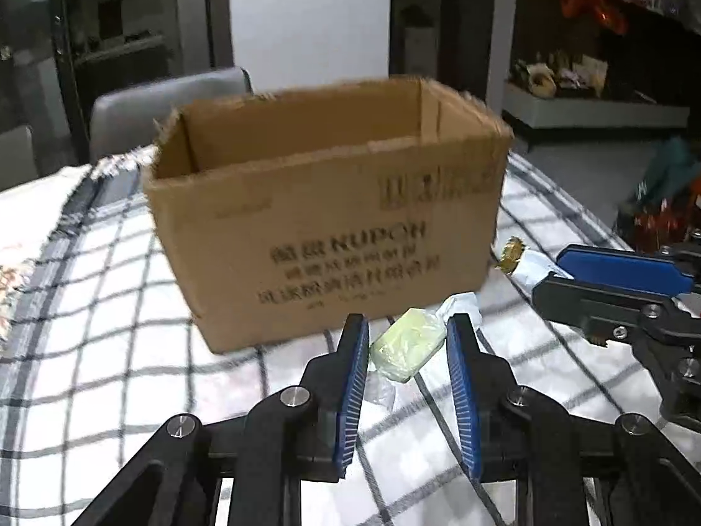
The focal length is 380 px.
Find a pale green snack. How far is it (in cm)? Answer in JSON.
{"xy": [412, 339], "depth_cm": 12.3}
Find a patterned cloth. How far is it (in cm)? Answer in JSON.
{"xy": [105, 354], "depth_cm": 23.8}
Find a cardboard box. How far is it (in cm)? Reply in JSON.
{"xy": [306, 207], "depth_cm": 21.2}
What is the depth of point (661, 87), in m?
2.617
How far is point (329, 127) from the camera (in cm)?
33.6
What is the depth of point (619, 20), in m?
2.022
